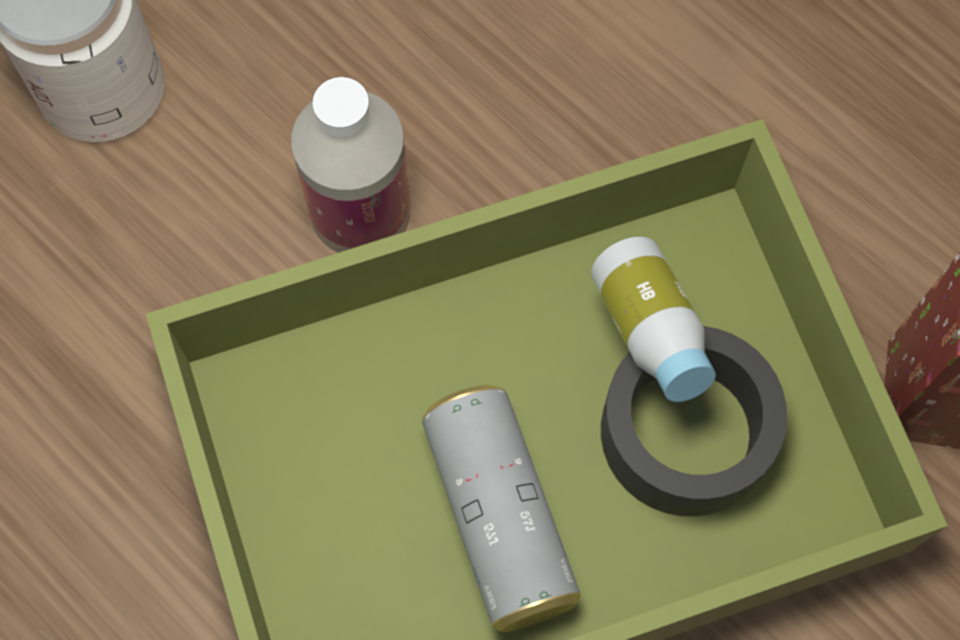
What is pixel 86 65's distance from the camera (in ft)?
2.89

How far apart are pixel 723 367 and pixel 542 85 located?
23.2cm

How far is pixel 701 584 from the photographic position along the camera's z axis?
874 millimetres

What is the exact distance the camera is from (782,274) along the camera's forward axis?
0.92m

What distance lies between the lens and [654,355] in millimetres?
827

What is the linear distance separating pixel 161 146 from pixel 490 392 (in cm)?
28.4

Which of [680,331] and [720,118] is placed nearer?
[680,331]

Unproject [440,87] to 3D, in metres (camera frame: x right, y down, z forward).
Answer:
(-0.026, -0.153, 0.986)

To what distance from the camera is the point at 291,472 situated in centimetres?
89.6

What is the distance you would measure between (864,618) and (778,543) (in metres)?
0.06

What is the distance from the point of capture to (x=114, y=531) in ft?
2.91

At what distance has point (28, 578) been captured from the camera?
0.88m

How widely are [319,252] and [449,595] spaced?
23.2 centimetres

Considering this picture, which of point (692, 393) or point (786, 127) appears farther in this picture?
point (786, 127)

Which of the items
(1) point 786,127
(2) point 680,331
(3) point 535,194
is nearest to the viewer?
(2) point 680,331

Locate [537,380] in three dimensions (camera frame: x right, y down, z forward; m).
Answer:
(0.035, 0.037, 0.916)

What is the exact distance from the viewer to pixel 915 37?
999mm

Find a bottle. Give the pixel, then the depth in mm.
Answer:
(654, 316), 831 mm
